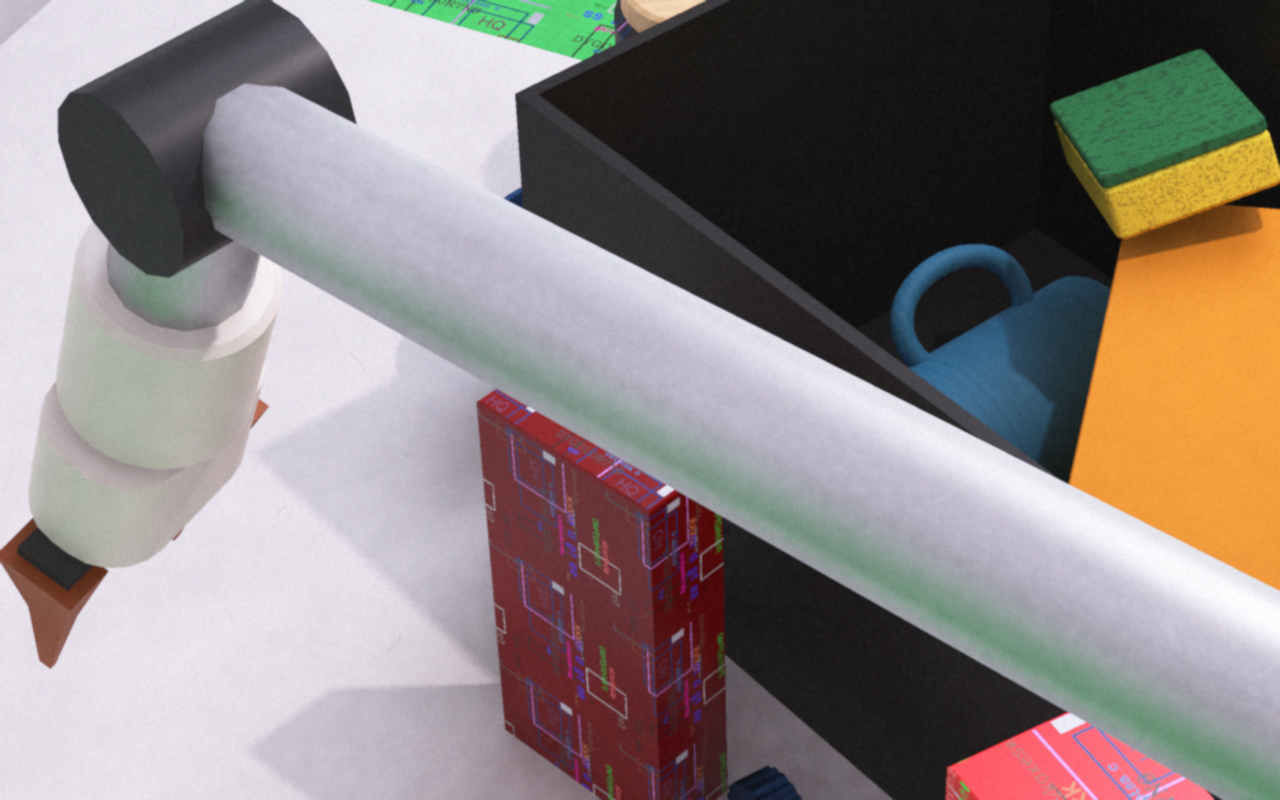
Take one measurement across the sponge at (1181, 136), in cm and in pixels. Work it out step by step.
Physical span: about 8.1 cm
Edge pixels: (1076, 175), (1257, 109)
Span in the image = sqrt((1257 - 1076)^2 + (175 - 109)^2) = 193 px
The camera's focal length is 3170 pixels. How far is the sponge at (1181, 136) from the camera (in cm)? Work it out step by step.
Distance from the camera = focal length * physical span / span in the image = 3170 * 8.1 / 193 = 133.0 cm
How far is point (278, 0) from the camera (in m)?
1.695
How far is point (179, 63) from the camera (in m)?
0.919
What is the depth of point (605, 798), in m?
1.263
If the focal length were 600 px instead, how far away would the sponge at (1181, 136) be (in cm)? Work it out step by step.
Distance from the camera = focal length * physical span / span in the image = 600 * 8.1 / 193 = 25.2 cm
